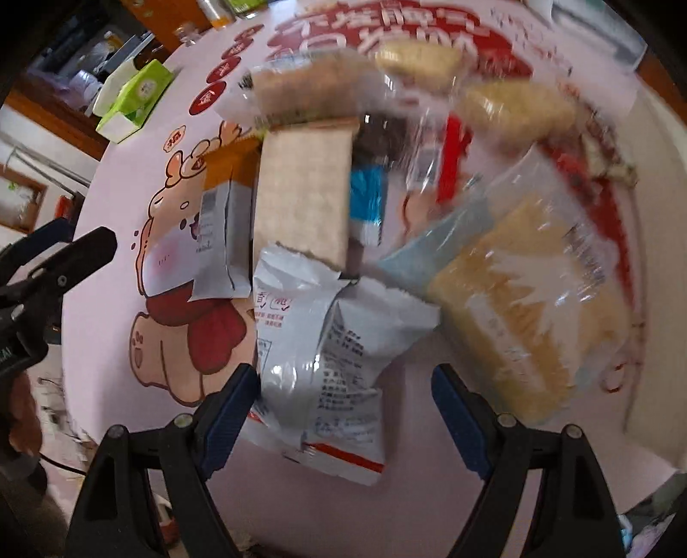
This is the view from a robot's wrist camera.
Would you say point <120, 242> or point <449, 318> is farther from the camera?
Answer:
point <120, 242>
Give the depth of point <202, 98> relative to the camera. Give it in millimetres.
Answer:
227 mm
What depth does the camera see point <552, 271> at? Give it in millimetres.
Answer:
105 mm
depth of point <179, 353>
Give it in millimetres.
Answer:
176 mm
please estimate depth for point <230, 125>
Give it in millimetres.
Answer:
202 mm
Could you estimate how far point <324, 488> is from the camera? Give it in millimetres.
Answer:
141 mm
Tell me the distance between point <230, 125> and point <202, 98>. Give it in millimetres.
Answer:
109 mm
